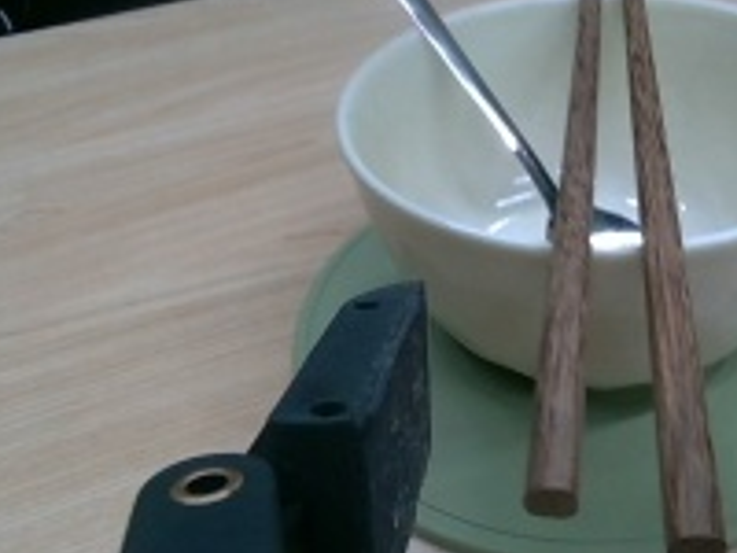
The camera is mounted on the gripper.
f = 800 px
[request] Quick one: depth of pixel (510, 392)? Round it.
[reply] 0.20 m
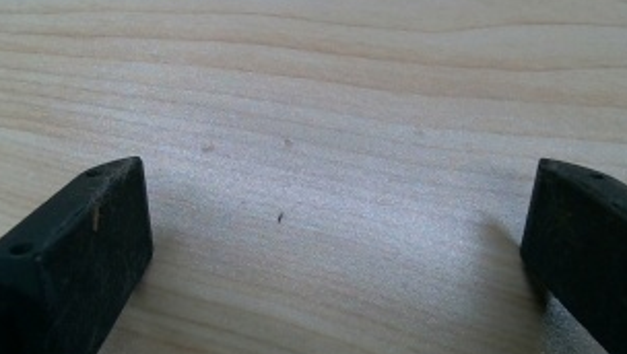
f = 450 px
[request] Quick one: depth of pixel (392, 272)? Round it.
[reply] 0.10 m
